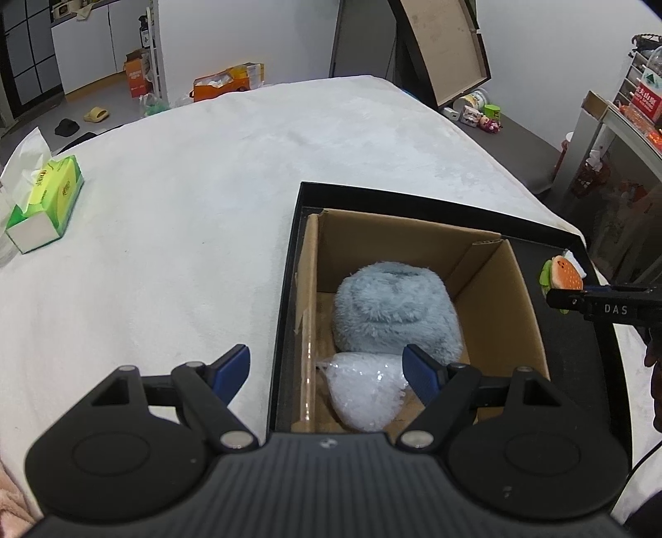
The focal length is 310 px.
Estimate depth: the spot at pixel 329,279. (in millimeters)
255

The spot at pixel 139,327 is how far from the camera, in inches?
9.7

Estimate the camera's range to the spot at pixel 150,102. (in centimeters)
105.6

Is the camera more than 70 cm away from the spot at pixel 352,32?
yes

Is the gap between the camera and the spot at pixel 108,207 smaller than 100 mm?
no

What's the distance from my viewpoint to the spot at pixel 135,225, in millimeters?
319

